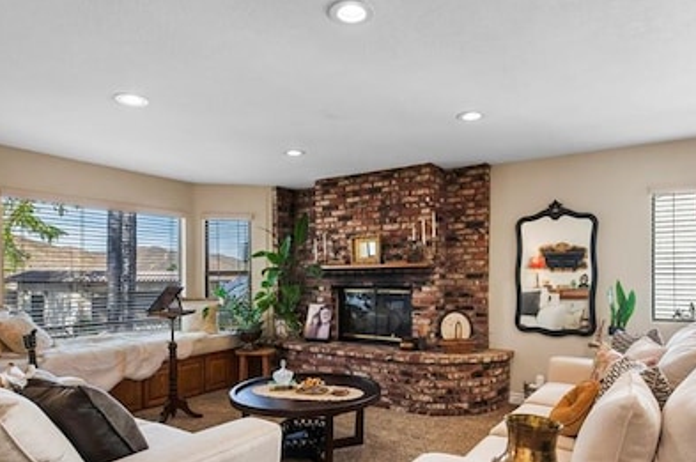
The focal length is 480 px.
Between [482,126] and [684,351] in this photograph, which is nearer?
[684,351]

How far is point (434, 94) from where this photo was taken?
3.00 metres

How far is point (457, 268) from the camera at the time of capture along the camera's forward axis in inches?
193

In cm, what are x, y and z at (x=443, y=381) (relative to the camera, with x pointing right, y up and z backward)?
(88, -138, -419)

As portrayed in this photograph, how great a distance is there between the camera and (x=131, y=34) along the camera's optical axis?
7.62ft

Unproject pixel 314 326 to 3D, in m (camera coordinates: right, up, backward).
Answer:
(-0.37, -1.11, -5.36)

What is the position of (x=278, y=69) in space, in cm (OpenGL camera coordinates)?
(-37, 85, -267)

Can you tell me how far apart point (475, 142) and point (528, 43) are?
171 cm

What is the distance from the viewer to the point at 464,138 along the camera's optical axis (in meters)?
3.95

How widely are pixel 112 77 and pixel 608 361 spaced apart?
10.7 ft

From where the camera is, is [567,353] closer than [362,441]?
No

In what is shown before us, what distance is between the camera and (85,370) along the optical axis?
12.8 ft

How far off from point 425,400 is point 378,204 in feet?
6.80

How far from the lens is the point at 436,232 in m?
4.76

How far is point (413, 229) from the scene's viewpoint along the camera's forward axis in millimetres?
4805

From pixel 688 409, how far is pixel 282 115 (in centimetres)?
286

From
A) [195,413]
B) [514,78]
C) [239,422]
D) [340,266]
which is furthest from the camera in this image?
[340,266]

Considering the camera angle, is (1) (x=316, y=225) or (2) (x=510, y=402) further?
(1) (x=316, y=225)

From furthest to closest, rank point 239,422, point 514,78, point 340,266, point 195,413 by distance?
point 340,266
point 195,413
point 514,78
point 239,422

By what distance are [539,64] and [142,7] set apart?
1.92m

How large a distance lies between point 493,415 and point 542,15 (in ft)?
10.9

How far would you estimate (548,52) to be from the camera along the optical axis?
2.44m

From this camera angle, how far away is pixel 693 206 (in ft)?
12.8
